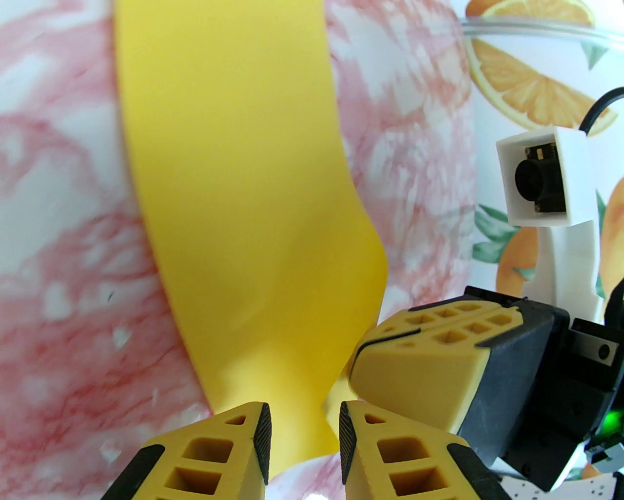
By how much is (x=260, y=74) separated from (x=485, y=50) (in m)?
0.639

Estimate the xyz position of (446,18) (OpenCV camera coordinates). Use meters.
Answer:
(0.200, -0.321, 0.329)

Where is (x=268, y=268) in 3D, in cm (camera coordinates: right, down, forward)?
(-1.1, 0.5, 10.9)

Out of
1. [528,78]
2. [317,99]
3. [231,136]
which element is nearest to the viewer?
[231,136]

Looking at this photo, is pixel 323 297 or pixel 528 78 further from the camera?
pixel 528 78

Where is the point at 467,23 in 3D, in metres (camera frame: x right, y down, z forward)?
(0.328, -0.452, 0.461)

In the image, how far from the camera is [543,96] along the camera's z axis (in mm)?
430

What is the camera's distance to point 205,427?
71mm

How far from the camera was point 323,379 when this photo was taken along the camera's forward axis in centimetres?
14.7

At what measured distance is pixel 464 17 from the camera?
17.89 inches

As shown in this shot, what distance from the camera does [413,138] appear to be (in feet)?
0.702

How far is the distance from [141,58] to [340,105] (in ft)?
0.306

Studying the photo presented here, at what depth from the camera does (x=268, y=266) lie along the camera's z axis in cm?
10.9

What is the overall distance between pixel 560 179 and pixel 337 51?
0.366 feet

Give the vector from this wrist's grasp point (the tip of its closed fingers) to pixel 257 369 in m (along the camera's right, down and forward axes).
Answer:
(-0.010, -0.004, 0.019)

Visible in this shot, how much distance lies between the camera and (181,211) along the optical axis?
0.081 m

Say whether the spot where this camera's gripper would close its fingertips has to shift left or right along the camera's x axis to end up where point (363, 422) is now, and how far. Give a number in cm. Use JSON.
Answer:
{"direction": "right", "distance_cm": 2.1}

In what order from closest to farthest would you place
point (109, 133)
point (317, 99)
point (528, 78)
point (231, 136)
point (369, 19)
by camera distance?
point (109, 133), point (231, 136), point (317, 99), point (369, 19), point (528, 78)

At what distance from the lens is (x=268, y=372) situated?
0.377ft

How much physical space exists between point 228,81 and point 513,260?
61.0cm

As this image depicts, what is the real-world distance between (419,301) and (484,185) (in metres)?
0.400

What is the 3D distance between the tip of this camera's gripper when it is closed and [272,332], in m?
0.029

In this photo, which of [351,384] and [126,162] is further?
[351,384]

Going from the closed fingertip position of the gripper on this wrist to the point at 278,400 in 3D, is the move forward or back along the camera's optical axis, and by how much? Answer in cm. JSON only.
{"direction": "forward", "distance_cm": 3.0}

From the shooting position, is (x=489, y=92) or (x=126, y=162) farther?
(x=489, y=92)

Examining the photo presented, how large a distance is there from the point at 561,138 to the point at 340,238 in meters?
0.105

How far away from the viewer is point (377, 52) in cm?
16.1
